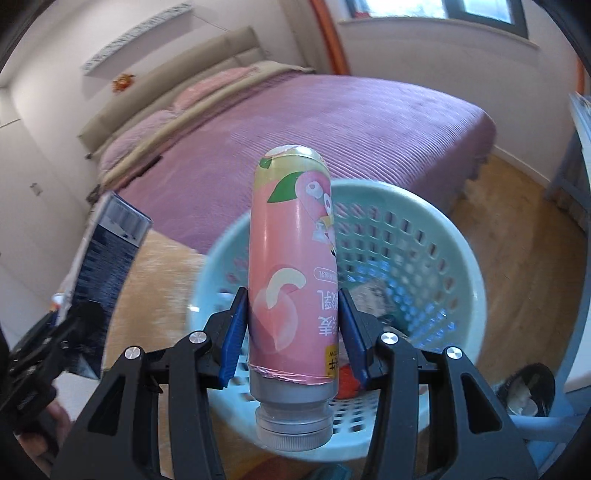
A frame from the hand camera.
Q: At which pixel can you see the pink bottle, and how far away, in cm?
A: (291,266), 10 cm
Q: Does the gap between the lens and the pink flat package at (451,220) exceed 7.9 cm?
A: Not found
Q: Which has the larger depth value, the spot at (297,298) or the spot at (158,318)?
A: spot at (158,318)
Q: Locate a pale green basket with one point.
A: (454,240)
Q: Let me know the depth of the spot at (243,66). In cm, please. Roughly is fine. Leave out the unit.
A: 166
